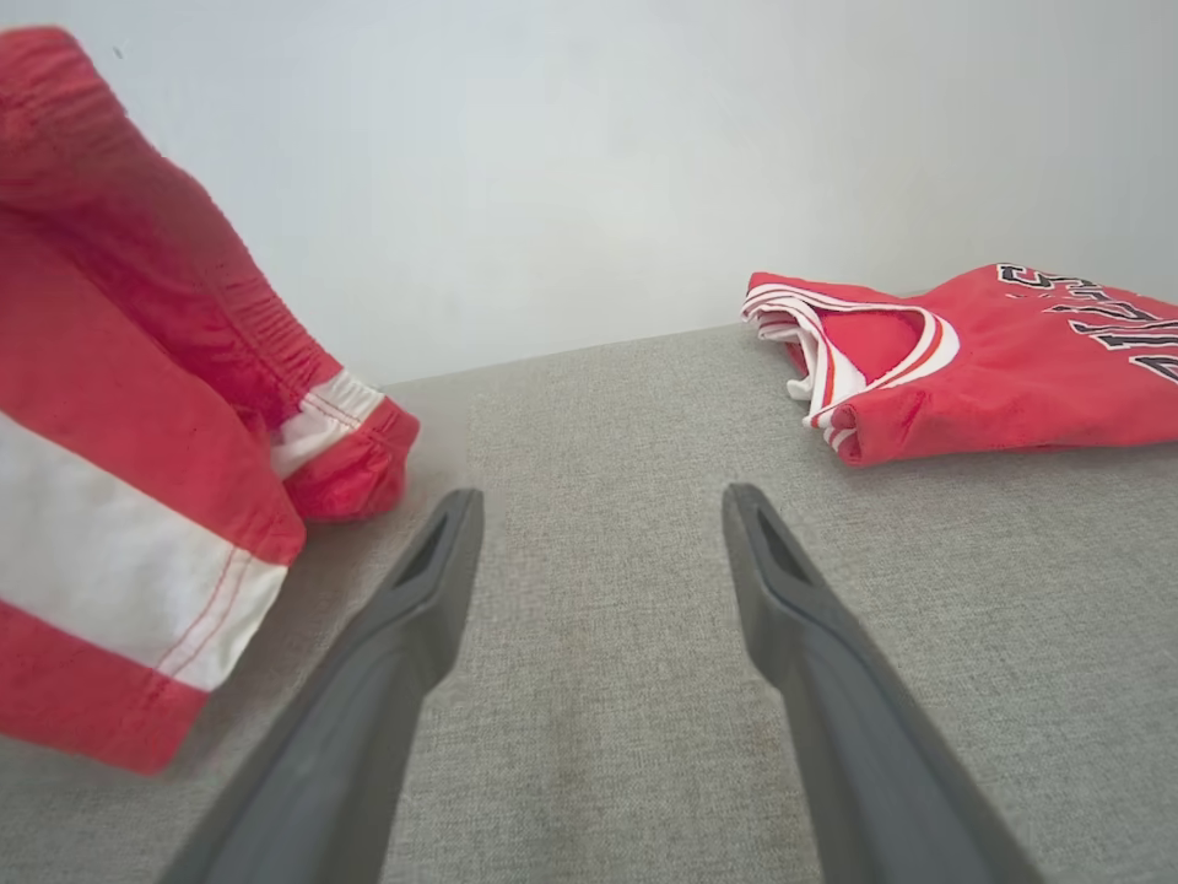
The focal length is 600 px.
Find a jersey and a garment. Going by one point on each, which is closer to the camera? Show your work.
Jersey: at (1028, 361), depth ~ 24.4 cm
Garment: at (60, 490), depth ~ 15.0 cm
Compare the depths: 15.0 < 24.4
Closer to the camera: garment
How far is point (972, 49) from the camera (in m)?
0.452
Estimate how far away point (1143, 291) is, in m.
0.557
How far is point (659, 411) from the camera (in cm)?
30.7
